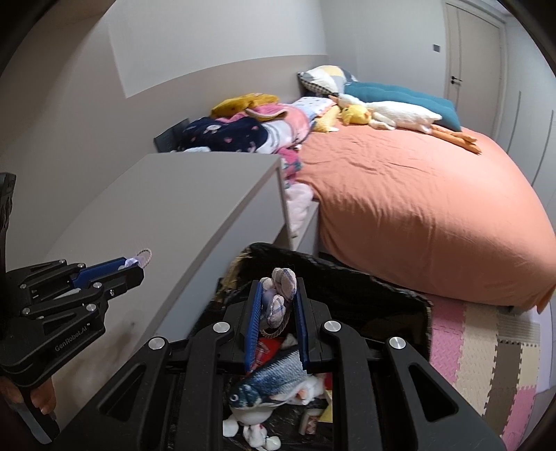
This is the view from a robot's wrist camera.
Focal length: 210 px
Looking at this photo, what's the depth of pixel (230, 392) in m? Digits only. 0.27
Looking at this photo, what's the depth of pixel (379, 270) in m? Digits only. 0.83
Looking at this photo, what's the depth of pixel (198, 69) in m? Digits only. 0.63
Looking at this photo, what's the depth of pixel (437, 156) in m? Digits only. 0.87
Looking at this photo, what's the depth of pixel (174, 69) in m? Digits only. 0.54
